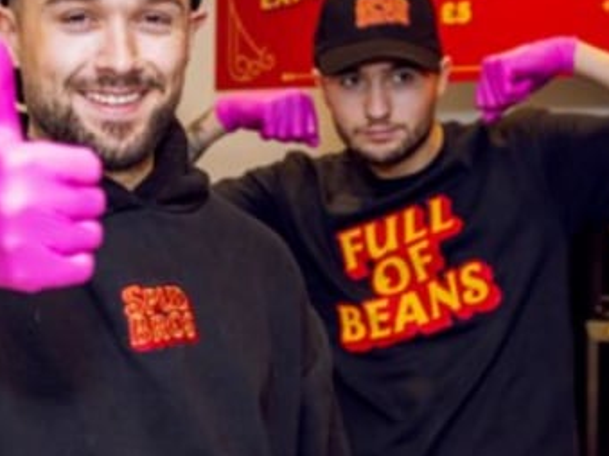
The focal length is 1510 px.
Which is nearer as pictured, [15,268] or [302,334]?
[15,268]

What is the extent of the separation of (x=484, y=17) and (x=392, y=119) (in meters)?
0.98

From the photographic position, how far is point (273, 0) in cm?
407

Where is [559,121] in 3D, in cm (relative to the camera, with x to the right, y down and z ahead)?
(47, -20, 282)

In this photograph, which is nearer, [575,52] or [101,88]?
[101,88]

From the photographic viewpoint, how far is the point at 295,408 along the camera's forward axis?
1828 millimetres

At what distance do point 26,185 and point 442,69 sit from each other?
177 centimetres

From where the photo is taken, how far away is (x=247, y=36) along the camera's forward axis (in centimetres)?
414

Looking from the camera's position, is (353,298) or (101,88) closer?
(101,88)

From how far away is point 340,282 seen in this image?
9.11ft

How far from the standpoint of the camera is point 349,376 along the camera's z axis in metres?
2.72

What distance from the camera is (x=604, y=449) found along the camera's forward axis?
3306mm

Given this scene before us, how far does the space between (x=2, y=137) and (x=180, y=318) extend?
46 centimetres

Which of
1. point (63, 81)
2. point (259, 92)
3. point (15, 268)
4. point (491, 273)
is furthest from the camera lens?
point (259, 92)

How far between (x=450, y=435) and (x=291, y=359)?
0.85 m

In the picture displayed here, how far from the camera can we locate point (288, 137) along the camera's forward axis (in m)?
3.30

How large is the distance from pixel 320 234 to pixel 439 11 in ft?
3.64

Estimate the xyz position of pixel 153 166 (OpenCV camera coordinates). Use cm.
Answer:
(-18, -7, 178)

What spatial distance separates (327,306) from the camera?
2.79m

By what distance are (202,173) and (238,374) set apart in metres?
0.30

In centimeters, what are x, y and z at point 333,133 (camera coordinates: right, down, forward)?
(8, -27, 433)

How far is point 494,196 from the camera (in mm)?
2757

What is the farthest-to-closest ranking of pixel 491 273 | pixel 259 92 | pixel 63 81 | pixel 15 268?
1. pixel 259 92
2. pixel 491 273
3. pixel 63 81
4. pixel 15 268
